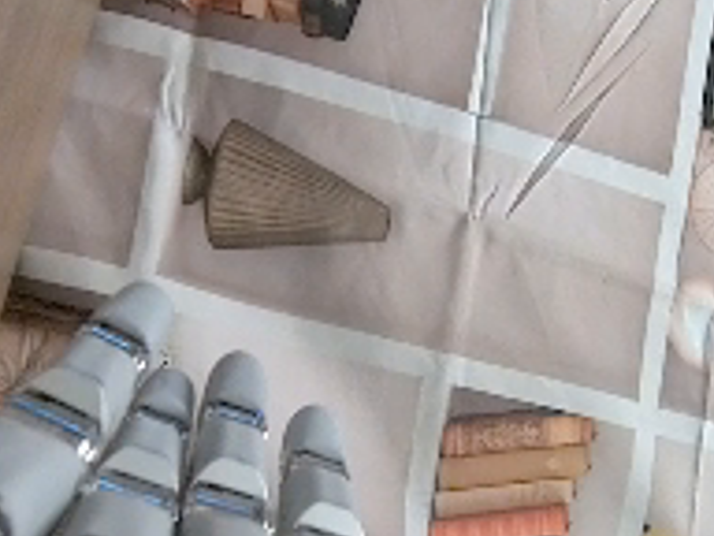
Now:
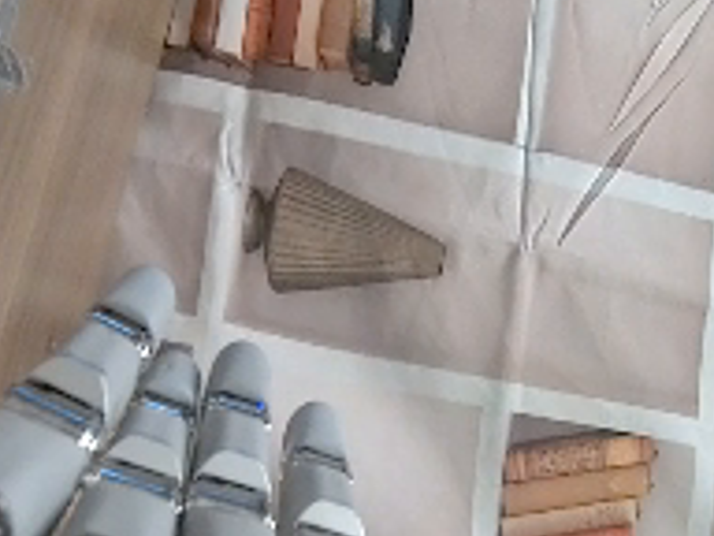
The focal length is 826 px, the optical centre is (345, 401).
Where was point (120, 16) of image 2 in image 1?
out of view
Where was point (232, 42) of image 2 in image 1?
out of view
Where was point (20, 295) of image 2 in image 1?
out of view
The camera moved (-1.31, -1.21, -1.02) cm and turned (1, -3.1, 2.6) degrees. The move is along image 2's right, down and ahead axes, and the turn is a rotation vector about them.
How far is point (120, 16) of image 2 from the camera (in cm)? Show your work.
Match in image 1: out of view, so can't triangulate
Depth: about 41.8 cm
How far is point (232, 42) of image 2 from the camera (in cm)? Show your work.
Match in image 1: out of view, so can't triangulate
Depth: about 54.0 cm
